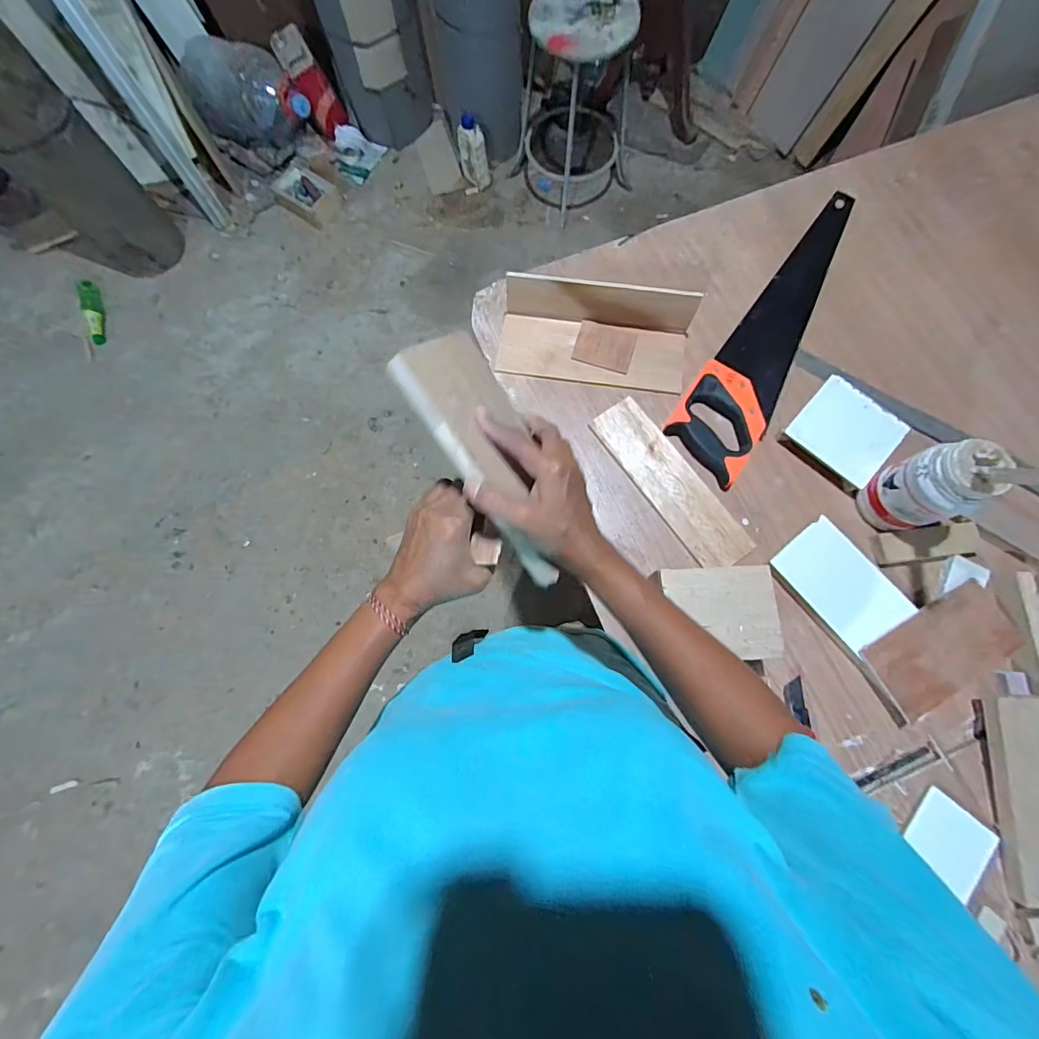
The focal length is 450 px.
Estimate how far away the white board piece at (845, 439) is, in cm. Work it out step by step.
Edge pixels: (807, 401), (885, 463)
Real size: about 13.1 cm
Apparent size = sqrt((885 - 807)^2 + (463 - 401)^2) = 100 px
Distance = focal length * real size / apparent size = 450 * 13.1 / 100 = 59.0 cm
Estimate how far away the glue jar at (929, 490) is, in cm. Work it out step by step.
Edge pixels: (863, 520), (1008, 452)
Real size: about 18.2 cm
Apparent size = sqrt((1008 - 863)^2 + (520 - 452)^2) = 160 px
Distance = focal length * real size / apparent size = 450 * 18.2 / 160 = 51.2 cm
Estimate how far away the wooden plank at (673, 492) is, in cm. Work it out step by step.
Edge pixels: (607, 409), (737, 564)
Real size: about 26.3 cm
Apparent size = sqrt((737 - 607)^2 + (564 - 409)^2) = 202 px
Distance = focal length * real size / apparent size = 450 * 26.3 / 202 = 58.6 cm
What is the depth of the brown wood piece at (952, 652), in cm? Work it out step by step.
Edge pixels: (882, 694), (1004, 610)
Real size: about 17.0 cm
Apparent size = sqrt((1004 - 882)^2 + (694 - 610)^2) = 148 px
Distance = focal length * real size / apparent size = 450 * 17.0 / 148 = 51.7 cm
